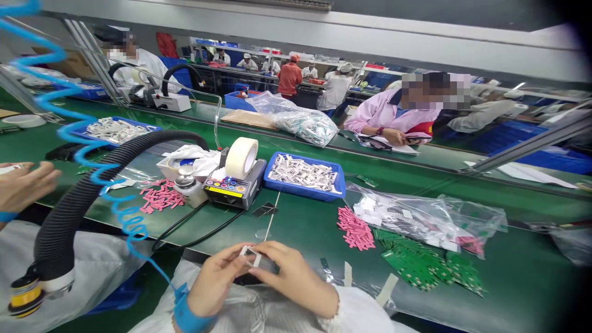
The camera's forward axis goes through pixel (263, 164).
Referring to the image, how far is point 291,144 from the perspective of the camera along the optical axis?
0.91 metres

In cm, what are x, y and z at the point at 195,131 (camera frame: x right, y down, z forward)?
(-60.3, -38.9, 127.3)

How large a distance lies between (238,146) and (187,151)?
200 millimetres

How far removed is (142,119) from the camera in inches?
42.44

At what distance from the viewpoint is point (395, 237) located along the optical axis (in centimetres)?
39.6

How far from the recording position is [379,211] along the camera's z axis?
44.9 cm

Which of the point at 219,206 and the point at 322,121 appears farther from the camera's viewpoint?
the point at 322,121

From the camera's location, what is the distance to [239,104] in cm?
195.0

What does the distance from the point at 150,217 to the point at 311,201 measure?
45.7 cm

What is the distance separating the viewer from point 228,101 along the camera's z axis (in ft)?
6.29

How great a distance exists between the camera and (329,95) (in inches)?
111.09

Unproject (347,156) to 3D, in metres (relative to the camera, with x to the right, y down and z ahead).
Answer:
(0.783, -0.103, 1.360)

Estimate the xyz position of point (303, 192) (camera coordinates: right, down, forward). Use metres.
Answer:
(0.121, 0.117, 0.449)

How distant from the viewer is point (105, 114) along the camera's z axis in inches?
38.24

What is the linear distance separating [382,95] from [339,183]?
3.181 feet

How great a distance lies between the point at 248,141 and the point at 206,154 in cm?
18.8

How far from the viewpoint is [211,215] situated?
1.286 ft

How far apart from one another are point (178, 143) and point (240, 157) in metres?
0.44

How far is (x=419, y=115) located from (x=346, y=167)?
625 mm
